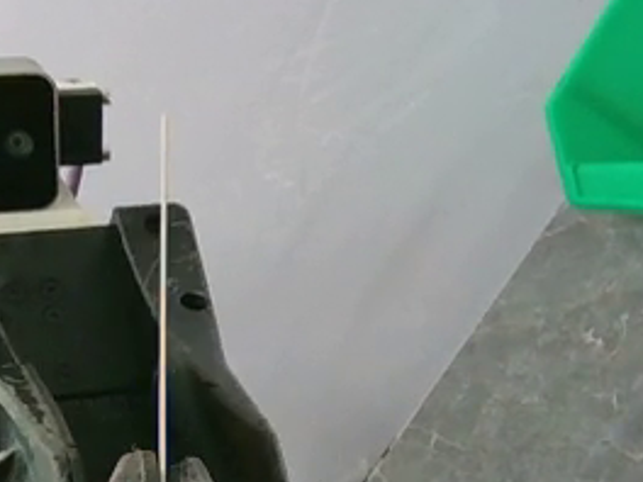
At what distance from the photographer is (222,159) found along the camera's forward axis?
0.706m

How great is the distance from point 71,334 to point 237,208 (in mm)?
471

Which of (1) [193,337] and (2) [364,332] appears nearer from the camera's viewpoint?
(1) [193,337]

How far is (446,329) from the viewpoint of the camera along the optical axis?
0.766m

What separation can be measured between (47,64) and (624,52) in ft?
1.217

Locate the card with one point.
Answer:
(161, 244)

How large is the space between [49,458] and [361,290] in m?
0.592

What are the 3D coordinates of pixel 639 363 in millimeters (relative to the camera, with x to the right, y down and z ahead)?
(167, 67, 533)

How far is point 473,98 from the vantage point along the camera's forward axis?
0.741 meters

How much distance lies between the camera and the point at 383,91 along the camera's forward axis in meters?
0.725

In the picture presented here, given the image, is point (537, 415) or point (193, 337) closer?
point (193, 337)

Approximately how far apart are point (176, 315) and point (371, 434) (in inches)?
22.21

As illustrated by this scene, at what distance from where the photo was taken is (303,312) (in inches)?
29.12

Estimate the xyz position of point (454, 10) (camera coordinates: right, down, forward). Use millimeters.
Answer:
(91, -161, 728)

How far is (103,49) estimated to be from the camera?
26.52 inches

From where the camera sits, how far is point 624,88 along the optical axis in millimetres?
619

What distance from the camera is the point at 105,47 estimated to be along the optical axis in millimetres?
674

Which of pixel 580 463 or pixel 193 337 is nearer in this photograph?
pixel 193 337
